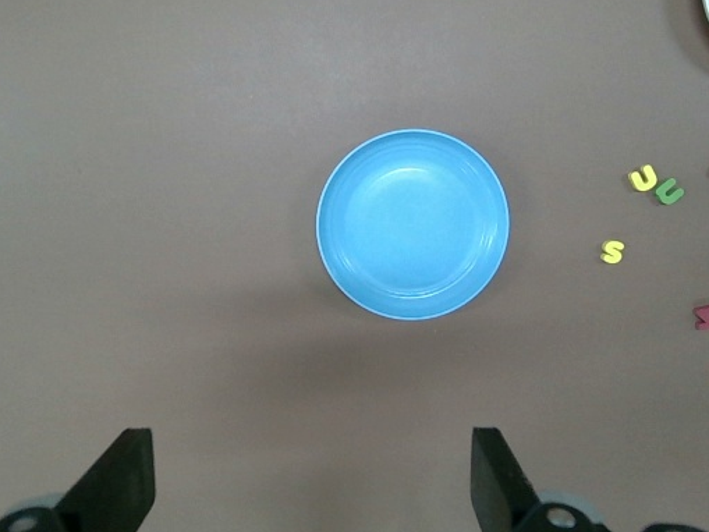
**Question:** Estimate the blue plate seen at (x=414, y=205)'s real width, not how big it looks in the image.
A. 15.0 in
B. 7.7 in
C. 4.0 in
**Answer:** B

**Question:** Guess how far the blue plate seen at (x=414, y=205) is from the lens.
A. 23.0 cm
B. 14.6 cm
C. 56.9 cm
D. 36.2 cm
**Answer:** C

